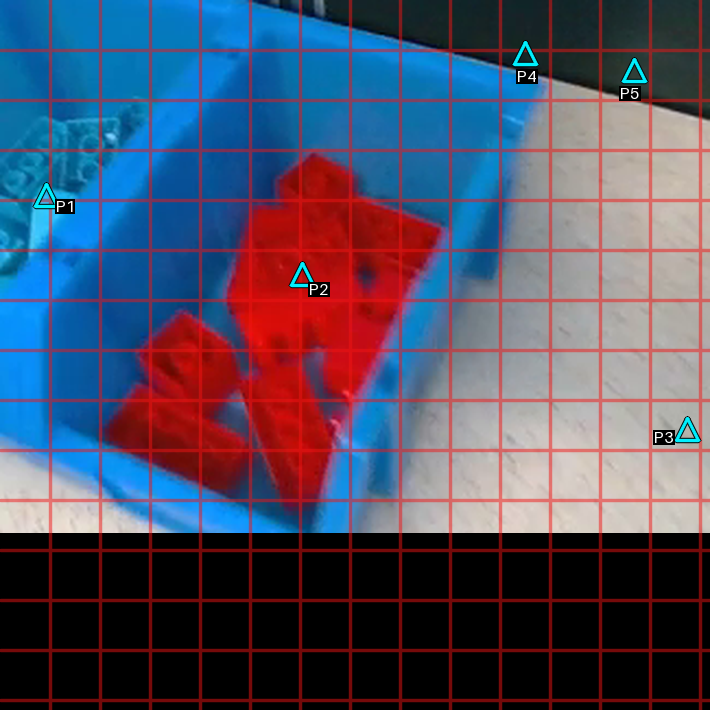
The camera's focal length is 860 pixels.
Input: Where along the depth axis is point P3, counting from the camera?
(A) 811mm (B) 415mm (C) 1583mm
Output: (B) 415mm
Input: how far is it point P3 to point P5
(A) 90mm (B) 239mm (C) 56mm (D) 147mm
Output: (B) 239mm
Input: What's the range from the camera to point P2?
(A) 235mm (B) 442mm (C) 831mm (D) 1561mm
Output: (B) 442mm
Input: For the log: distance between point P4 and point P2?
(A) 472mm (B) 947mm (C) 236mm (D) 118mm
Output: (C) 236mm
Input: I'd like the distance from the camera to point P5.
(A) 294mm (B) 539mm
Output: (B) 539mm
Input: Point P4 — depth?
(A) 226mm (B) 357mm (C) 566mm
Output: (C) 566mm
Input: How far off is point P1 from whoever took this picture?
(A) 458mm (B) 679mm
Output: (A) 458mm
